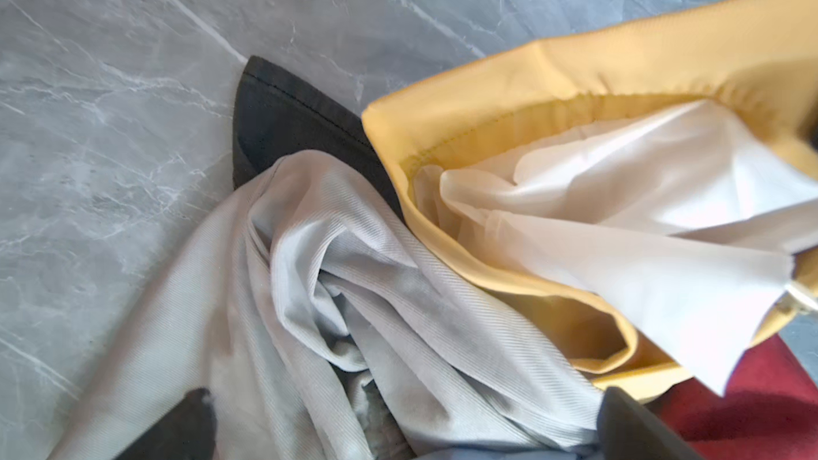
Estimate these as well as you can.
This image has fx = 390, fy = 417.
How do I reposition the tool tip sideways and up or down so it's aimed at the yellow cloth at pixel (765, 50)? Use a full sentence. Answer: To face the yellow cloth at pixel (765, 50) head-on, the hand should translate 74 millimetres to the right and 76 millimetres up.
find the forward offset of the yellow cloth at pixel (765, 50) from the fingertips along the gripper's axis
Use a full sentence. Answer: The remaining forward travel before the fingers are even with the yellow cloth at pixel (765, 50) is 21 millimetres.
